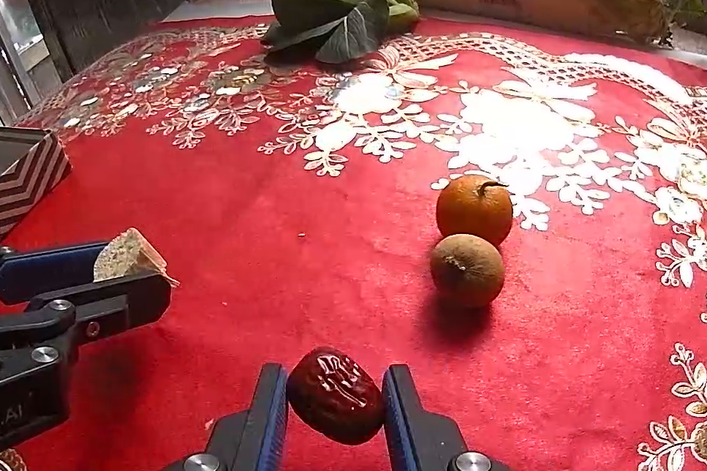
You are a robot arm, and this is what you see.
Prompt: Is the red date more than 6.1 cm wide from edge to edge?
A) Yes
B) No
Response: B

Prompt: Keeping the red floral cloth located at (689, 334) where it is, which way must the red date be moved to reach it, right or left?
A) left
B) right
Response: B

